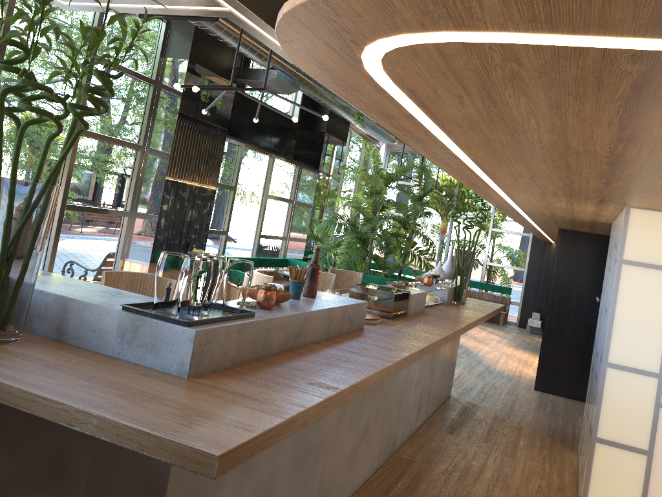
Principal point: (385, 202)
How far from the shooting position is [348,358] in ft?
7.96

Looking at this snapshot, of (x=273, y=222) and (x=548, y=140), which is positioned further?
(x=273, y=222)

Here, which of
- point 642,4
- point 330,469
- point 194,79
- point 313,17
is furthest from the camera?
point 194,79

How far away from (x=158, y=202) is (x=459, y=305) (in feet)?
12.6

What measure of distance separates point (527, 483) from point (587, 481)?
0.69m

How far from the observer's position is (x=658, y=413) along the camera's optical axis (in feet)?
11.4

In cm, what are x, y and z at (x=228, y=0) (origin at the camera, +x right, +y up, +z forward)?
(-55, 71, 202)

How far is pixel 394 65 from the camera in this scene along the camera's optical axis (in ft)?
4.85

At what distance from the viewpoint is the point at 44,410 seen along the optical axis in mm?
1446

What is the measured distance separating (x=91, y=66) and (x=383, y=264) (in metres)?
8.74

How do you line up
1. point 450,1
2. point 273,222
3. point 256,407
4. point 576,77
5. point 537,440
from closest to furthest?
1. point 450,1
2. point 576,77
3. point 256,407
4. point 537,440
5. point 273,222

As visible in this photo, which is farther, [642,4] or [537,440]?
[537,440]

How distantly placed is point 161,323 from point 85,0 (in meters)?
1.37

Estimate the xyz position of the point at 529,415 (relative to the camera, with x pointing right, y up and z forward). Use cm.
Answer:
(149, -220, 593)

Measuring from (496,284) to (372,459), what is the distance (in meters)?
10.2

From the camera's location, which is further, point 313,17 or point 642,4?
point 313,17

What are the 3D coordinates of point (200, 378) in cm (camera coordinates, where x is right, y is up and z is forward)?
(-58, -55, 180)

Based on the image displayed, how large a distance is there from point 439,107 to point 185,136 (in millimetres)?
5895

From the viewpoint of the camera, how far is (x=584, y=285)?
7.04 metres

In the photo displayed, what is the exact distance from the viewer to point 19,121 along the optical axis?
194cm

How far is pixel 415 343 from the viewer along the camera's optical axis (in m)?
3.05

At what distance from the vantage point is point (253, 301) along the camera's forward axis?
96.4 inches

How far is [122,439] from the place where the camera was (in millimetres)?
1364
